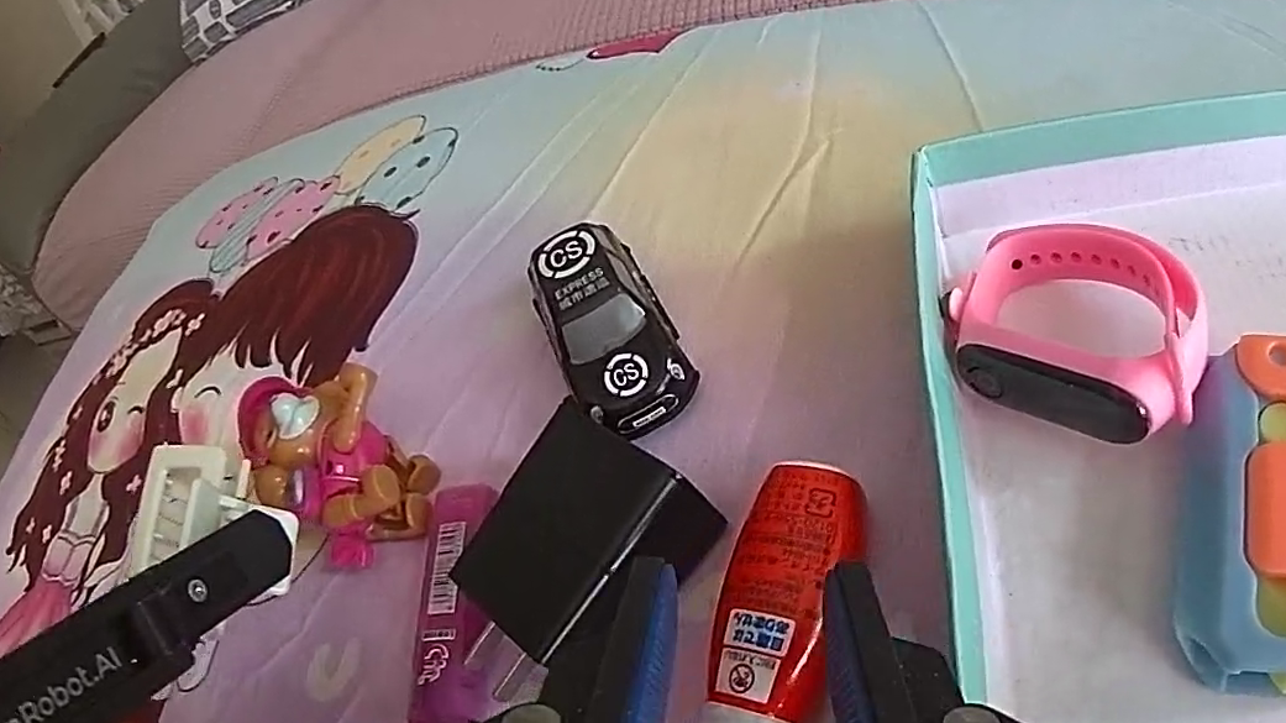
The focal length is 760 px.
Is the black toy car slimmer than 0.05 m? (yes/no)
yes
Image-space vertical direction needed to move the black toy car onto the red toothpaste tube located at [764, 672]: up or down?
down
